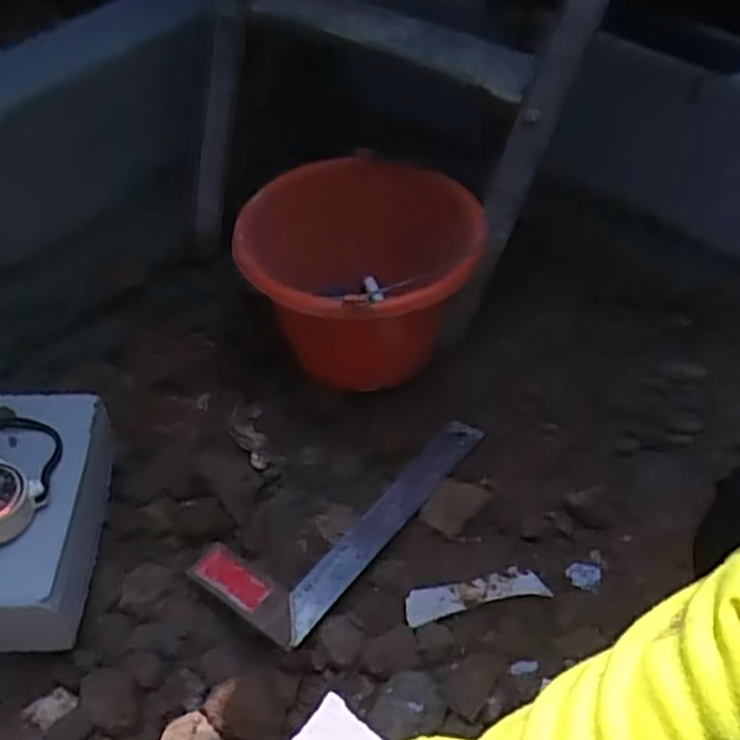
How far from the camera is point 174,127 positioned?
817 mm

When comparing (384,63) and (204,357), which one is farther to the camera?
(204,357)

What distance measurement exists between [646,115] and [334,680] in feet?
2.009

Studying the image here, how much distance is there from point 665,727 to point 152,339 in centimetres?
70.4

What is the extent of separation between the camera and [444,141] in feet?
2.783

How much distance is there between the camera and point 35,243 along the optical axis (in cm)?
81.6

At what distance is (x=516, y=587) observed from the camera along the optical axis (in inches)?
26.88

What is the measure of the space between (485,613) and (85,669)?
0.346 m

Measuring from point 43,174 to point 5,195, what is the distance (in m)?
0.045

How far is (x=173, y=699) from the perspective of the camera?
2.000 ft

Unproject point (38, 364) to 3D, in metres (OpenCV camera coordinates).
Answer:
(-0.360, -0.006, 0.810)

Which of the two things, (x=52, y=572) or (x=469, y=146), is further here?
(x=469, y=146)

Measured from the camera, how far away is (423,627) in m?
0.641

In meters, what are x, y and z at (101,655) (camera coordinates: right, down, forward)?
(-0.232, 0.247, 0.645)

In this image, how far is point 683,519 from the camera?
0.715 metres

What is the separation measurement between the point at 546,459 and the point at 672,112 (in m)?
0.381

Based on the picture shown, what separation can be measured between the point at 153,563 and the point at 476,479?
0.322 m

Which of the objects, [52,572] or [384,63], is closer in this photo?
[52,572]

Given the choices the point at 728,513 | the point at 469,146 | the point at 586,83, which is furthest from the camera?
the point at 469,146

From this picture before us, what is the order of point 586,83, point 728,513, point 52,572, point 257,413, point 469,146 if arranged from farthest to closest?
point 469,146 > point 257,413 > point 586,83 > point 52,572 > point 728,513

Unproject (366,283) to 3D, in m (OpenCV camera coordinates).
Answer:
(-0.004, -0.102, 0.870)

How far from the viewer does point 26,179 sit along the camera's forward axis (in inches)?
30.73

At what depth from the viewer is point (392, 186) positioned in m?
0.796
